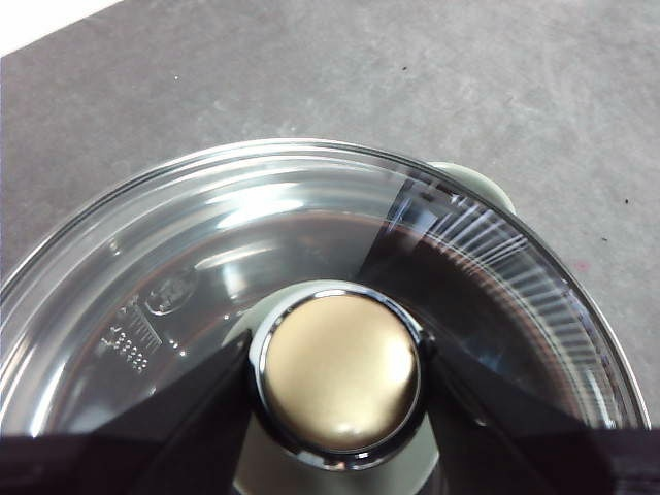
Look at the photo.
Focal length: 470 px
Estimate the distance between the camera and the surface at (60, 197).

Somewhere near 14.6 inches.

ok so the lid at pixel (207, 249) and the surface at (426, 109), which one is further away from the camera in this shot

Probably the surface at (426, 109).

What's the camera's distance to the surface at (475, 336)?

7.6 inches.

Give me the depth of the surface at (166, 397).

3.6 inches from the camera.

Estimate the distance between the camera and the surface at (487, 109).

18.1 inches, roughly.

